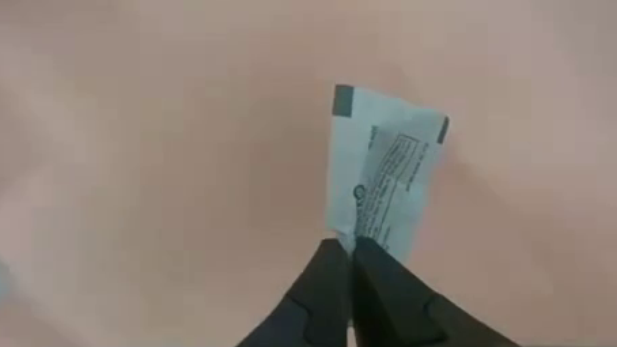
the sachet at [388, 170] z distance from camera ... 100mm
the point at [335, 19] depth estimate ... 132mm
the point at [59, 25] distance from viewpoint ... 124mm
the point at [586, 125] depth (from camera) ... 146mm
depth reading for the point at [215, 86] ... 132mm
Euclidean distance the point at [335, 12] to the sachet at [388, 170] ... 57mm
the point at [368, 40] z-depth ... 134mm
